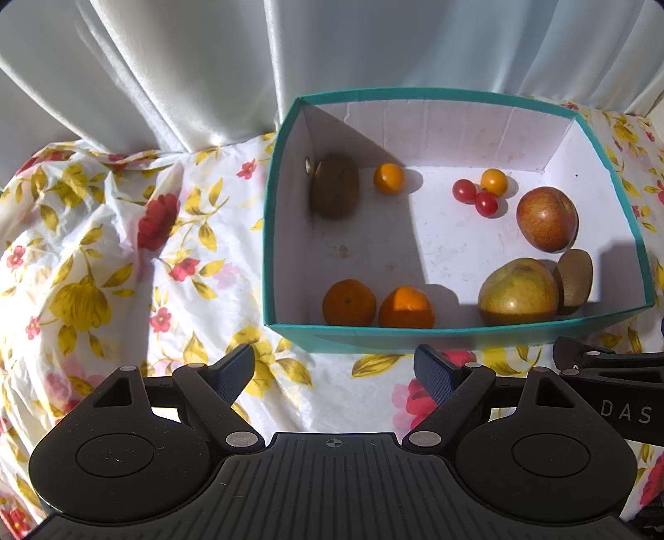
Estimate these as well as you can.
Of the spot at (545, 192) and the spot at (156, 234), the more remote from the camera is the spot at (156, 234).
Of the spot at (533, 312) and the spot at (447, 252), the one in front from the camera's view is the spot at (533, 312).
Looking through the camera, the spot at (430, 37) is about twenty-seven centimetres away.
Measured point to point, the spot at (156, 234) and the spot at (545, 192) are forty-three centimetres apart.
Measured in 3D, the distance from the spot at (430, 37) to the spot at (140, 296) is forty-five centimetres.
